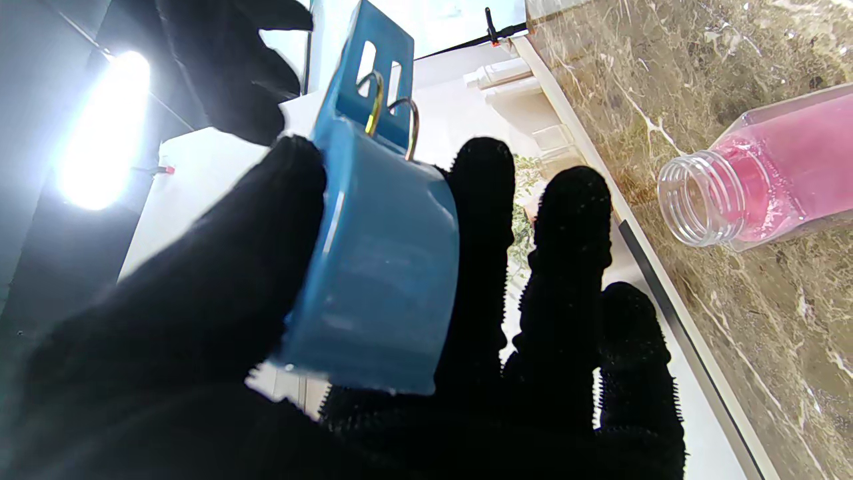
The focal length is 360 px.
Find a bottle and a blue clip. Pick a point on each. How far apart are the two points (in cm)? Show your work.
Bottle: pixel (754, 184), depth ≈ 16.5 cm
Blue clip: pixel (376, 254), depth ≈ 7.2 cm
Gap across the image ≈ 16.1 cm
Depth gap = 16.5 − 7.2 = 9.3 cm
Straight-line distance = √(gap across the image² + depth gap²) = √(16.1² + 9.3²) = 18.6 cm
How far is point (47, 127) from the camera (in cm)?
223.7
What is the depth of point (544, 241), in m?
0.097
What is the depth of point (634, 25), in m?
0.418
